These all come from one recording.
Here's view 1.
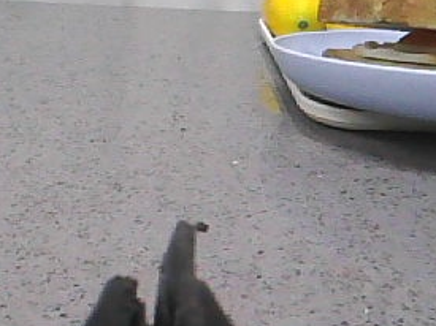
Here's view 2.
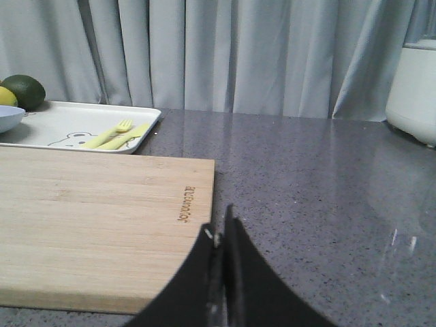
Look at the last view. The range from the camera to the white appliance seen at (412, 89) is 59 cm.
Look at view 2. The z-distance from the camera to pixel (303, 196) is 39 cm.
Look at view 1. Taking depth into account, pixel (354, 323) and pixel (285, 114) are 23 cm apart.
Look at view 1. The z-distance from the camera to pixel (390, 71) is 39 cm.
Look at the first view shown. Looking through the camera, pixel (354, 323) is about 28 cm away.
